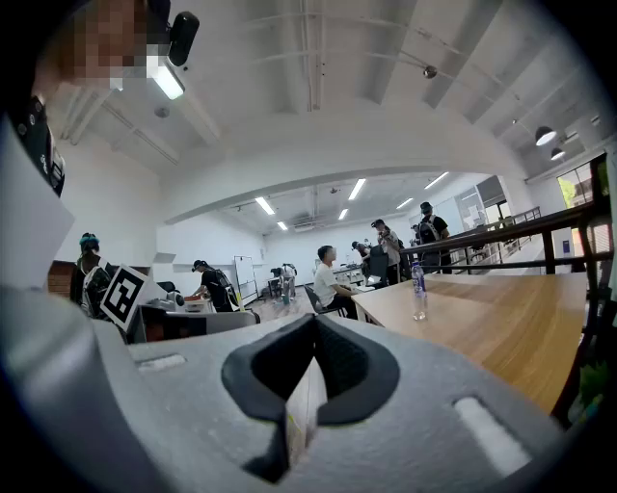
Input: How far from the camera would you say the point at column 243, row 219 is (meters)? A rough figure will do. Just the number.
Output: 4.9
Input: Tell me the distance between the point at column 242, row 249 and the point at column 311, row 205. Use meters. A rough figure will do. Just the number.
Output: 3.0
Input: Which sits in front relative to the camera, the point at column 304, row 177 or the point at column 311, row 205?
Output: point at column 304, row 177
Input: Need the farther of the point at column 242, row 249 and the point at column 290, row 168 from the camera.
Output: point at column 242, row 249
